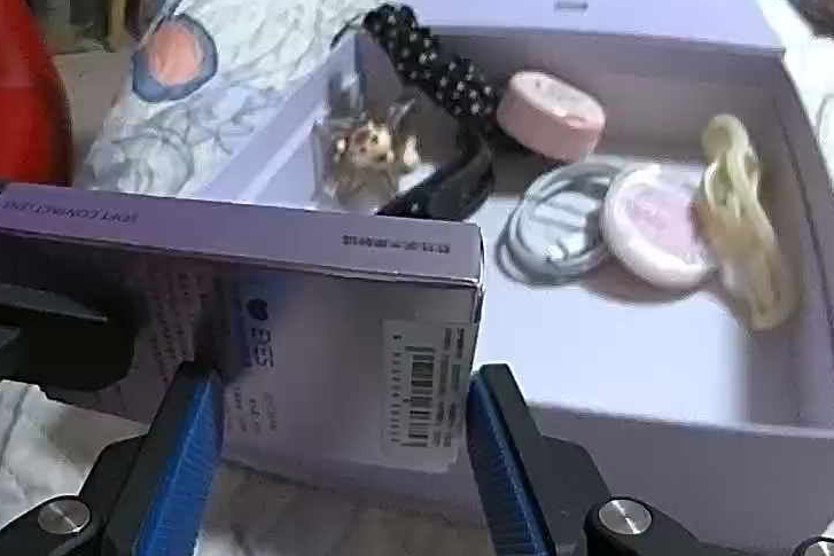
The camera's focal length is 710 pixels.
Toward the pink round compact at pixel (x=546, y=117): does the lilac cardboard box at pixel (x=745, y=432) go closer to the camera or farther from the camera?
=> Farther.
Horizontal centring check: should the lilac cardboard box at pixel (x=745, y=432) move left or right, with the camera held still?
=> Left.
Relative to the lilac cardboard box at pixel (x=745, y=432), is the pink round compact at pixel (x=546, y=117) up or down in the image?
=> Up.
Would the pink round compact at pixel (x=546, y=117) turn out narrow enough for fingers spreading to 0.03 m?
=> No.
